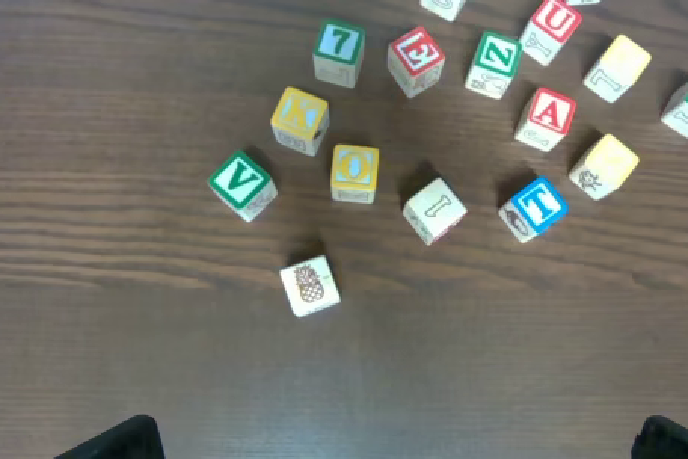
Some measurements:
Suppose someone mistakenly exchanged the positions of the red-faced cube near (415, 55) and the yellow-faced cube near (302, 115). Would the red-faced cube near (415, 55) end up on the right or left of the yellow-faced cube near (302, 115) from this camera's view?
left
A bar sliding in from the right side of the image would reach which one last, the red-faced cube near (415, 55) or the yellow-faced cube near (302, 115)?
the yellow-faced cube
